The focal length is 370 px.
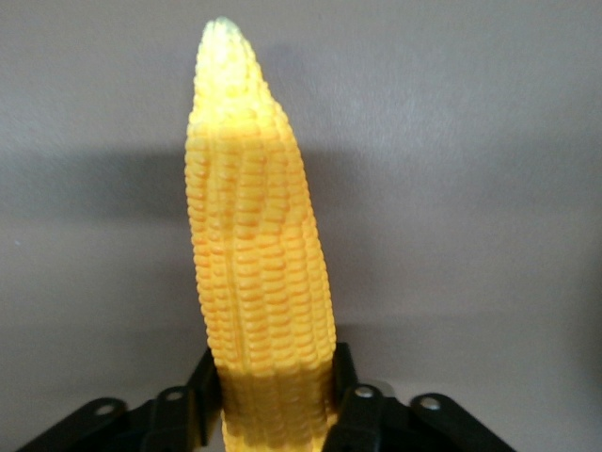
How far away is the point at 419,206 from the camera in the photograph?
0.154 meters

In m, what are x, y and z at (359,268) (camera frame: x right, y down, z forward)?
(0.025, 0.018, 0.159)

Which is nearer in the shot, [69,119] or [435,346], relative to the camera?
[69,119]

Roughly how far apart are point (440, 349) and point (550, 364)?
5.4cm

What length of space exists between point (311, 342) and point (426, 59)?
0.117 metres

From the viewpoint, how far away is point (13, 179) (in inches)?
5.85

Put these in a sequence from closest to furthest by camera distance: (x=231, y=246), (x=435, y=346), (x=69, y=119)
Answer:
(x=231, y=246) → (x=69, y=119) → (x=435, y=346)

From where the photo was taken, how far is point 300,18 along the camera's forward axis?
13.7 centimetres

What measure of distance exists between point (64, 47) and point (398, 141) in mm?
135

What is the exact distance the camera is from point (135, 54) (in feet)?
0.456

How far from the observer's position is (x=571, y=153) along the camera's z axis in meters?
0.150

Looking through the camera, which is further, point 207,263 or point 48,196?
point 48,196

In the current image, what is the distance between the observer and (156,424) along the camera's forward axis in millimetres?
99

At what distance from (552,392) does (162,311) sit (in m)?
0.189

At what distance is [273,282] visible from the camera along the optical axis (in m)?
0.125

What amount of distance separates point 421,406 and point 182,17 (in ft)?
0.518

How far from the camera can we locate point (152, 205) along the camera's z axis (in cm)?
15.2

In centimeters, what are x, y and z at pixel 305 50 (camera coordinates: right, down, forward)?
(0.1, -6.8, 14.0)

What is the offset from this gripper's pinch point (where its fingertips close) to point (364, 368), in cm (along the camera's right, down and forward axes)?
(3.9, 0.6, 0.6)

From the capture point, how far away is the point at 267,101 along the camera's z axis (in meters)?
0.123

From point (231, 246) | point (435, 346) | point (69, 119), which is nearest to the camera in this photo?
point (231, 246)

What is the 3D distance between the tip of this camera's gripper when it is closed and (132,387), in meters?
0.072

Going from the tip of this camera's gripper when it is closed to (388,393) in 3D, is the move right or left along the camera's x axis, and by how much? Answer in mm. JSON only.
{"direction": "right", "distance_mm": 51}

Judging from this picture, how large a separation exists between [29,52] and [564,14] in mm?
206

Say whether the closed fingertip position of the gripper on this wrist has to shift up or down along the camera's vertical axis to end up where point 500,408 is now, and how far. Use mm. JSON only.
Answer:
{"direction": "down", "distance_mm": 28}

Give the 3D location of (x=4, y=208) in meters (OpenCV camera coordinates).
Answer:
(-0.125, -0.008, 0.151)
